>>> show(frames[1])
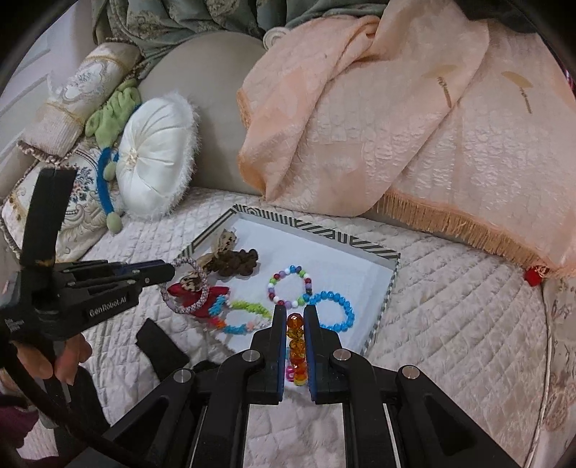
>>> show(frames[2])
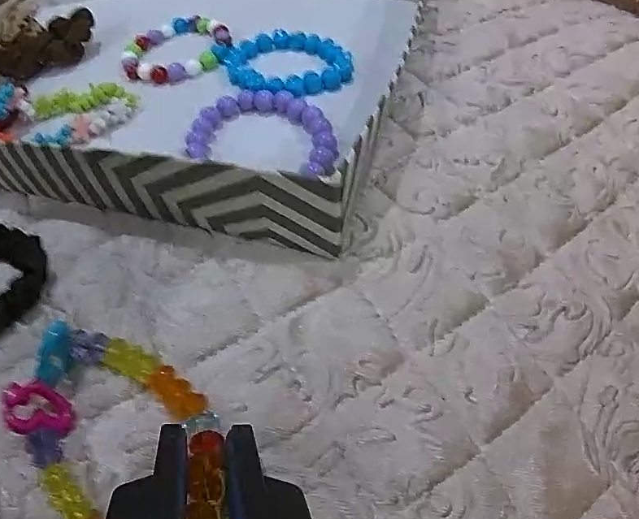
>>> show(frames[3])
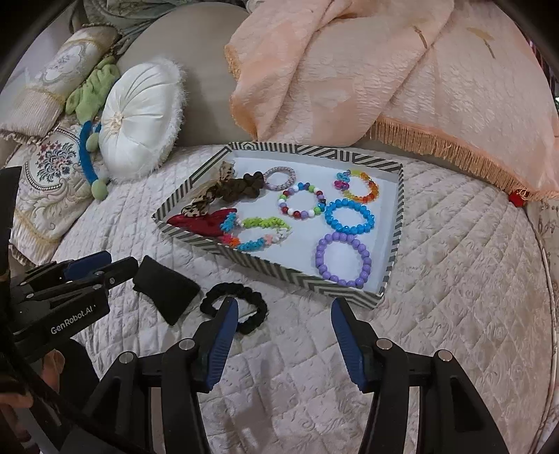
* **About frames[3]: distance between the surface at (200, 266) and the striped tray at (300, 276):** 137 millimeters
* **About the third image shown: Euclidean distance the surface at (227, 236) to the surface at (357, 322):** 192 millimeters
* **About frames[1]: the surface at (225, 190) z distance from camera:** 612 millimeters
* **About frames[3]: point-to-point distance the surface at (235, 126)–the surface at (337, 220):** 413 millimeters
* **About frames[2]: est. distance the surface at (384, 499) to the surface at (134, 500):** 65 millimeters
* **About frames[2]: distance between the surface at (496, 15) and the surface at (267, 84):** 173 millimeters
